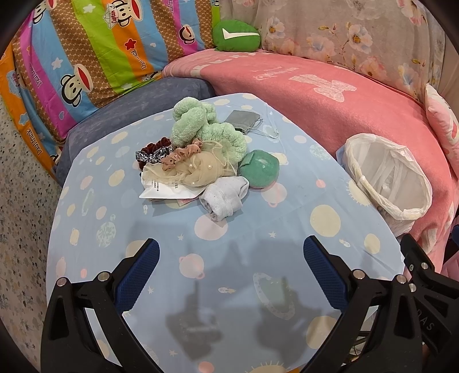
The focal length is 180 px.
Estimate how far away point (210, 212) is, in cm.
24.8
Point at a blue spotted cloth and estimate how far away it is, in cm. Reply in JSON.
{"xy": [231, 298], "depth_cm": 18.4}
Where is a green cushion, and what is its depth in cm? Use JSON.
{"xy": [227, 38], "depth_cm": 93.9}
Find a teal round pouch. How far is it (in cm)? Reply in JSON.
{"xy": [258, 166], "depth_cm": 27.1}
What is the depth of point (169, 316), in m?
0.169
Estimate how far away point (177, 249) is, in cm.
23.1
